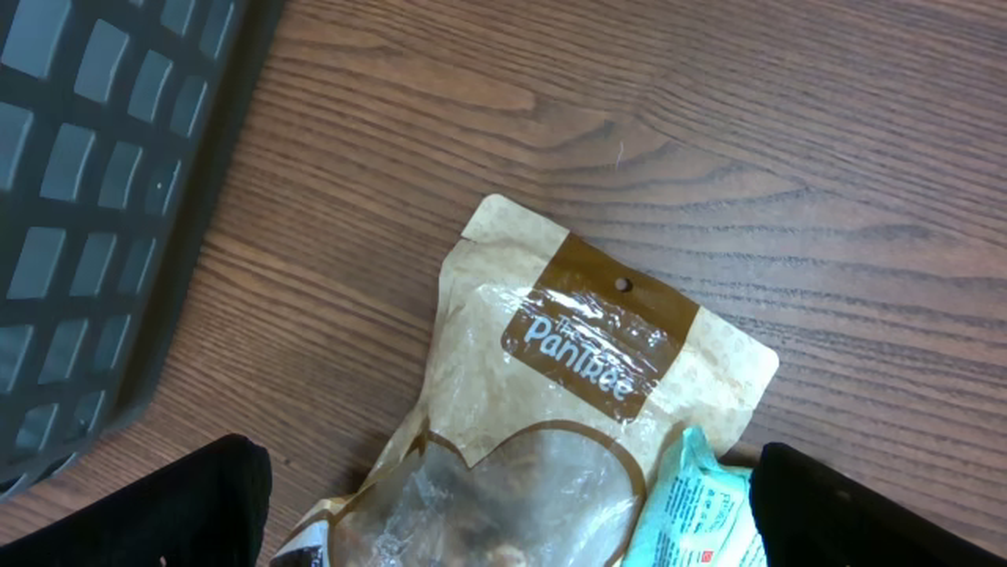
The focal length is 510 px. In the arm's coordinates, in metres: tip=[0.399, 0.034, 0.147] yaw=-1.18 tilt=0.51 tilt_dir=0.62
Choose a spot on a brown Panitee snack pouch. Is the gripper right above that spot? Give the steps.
Brown Panitee snack pouch: at (582, 363)
Spot straight below the gripper: (541, 374)
Offset right in the image: about 0.018 m
Offset up in the image: about 0.004 m
Image right, in the arm's axes = (cos(yaw), sin(yaw)) = (cos(-1.18), sin(-1.18)) = (0.381, -0.925)
Image up, in the arm's axes = (-sin(yaw), cos(yaw)) = (0.925, 0.381)
Move = offset right * image right + offset up * image up = 0.018 * (0.381, -0.925) + 0.004 * (0.925, 0.381) = (0.011, -0.015) m
Target = tip + move = (0.399, 0.034) + (0.011, -0.015) = (0.410, 0.019) m
Distance to move = sqrt(0.011^2 + (-0.015)^2) = 0.019 m
Lined up (within 0.02 m)? 0.019 < 0.02, so yes
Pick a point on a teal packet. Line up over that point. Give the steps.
Teal packet: at (697, 529)
Spot straight below the gripper: (541, 374)
Offset right in the image: about 0.064 m
Offset up in the image: about -0.060 m
Image right, in the arm's axes = (cos(yaw), sin(yaw)) = (cos(-1.18), sin(-1.18)) = (0.381, -0.925)
Image up, in the arm's axes = (-sin(yaw), cos(yaw)) = (0.925, 0.381)
Move = offset right * image right + offset up * image up = 0.064 * (0.381, -0.925) + (-0.060) * (0.925, 0.381) = (-0.031, -0.082) m
Target = tip + move = (0.399, 0.034) + (-0.031, -0.082) = (0.368, -0.048) m
Distance to move = sqrt((-0.031)^2 + (-0.082)^2) = 0.088 m
Lined up already (within 0.02 m)? 0.088 >= 0.02, so no
